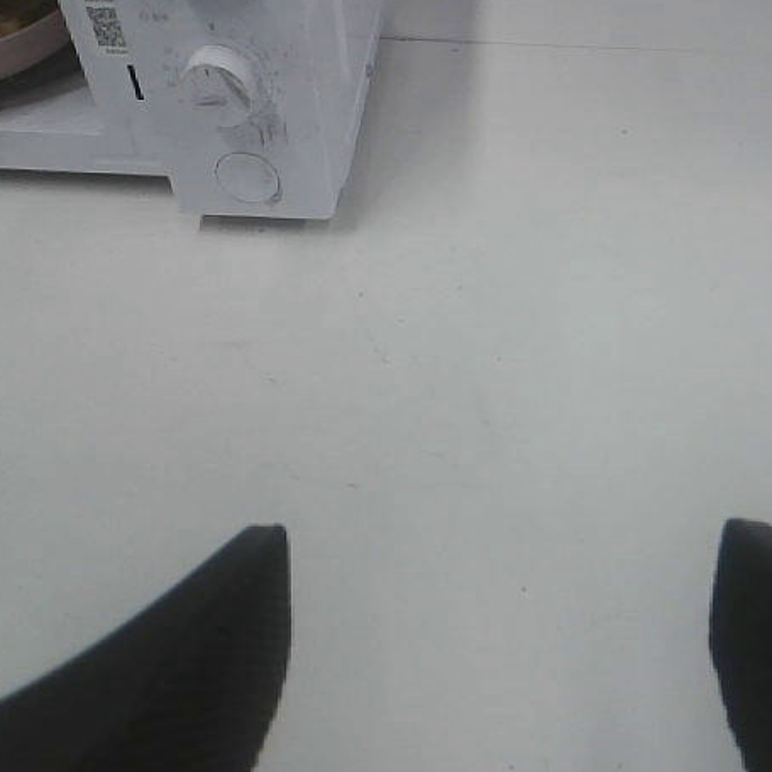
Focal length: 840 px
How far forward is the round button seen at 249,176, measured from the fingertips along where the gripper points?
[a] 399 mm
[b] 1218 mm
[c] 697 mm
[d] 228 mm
a
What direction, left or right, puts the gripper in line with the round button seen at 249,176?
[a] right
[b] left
b
